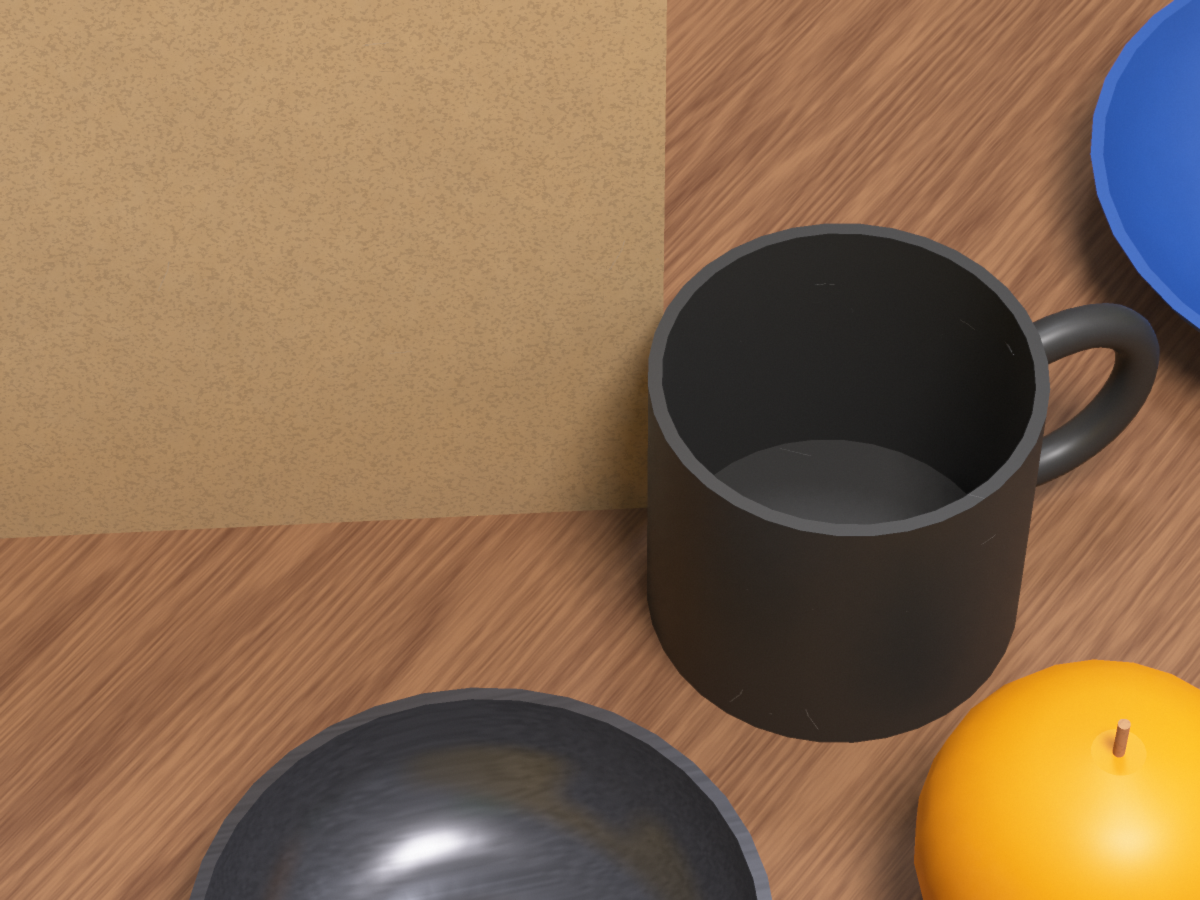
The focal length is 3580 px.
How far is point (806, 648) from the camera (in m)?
0.77
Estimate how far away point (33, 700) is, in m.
0.81
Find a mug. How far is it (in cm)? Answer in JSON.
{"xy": [857, 433], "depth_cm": 84.2}
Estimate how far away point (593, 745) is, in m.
0.77
